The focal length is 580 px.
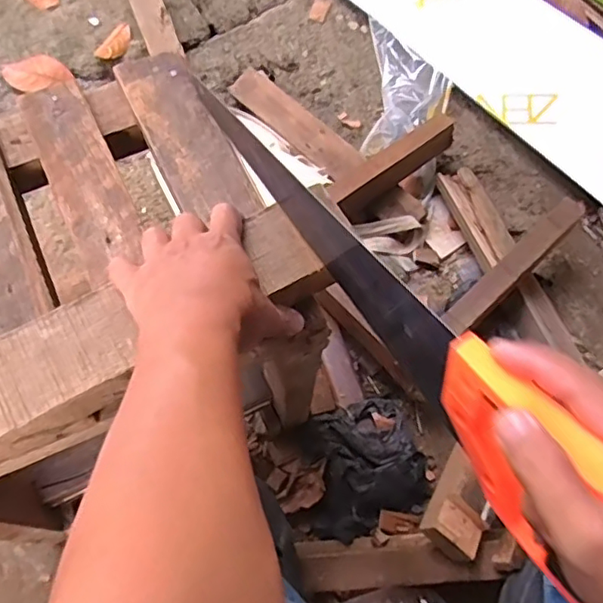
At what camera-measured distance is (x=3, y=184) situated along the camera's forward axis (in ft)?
1.58

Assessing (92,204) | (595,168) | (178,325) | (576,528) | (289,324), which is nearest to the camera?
(576,528)

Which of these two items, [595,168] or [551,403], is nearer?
[551,403]

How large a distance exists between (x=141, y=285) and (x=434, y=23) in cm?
87.7

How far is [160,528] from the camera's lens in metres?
0.18

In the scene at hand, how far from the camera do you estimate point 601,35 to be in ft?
3.21

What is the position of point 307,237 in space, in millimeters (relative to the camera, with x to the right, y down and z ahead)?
(5, -46, 421)

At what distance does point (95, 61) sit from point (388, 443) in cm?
84.1

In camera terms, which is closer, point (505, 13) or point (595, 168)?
point (595, 168)

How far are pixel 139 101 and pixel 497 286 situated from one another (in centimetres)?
49.5

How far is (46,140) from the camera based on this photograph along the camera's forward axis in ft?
1.63

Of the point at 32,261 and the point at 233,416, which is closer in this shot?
the point at 233,416

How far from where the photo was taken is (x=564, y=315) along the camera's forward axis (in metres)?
0.86

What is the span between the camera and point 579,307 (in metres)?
0.88

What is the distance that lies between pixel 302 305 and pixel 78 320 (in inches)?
6.21

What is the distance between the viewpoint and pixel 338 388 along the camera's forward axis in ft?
2.62

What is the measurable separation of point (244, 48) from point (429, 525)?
0.86m

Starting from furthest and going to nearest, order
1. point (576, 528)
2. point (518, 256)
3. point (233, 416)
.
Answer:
1. point (518, 256)
2. point (233, 416)
3. point (576, 528)

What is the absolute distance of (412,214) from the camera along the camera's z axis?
0.92m

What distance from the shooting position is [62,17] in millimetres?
1110

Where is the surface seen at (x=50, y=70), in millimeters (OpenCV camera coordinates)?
(-447, -411, 1038)

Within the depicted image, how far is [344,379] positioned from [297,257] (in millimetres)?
411

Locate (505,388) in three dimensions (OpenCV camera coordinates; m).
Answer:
(0.096, 0.041, 0.274)
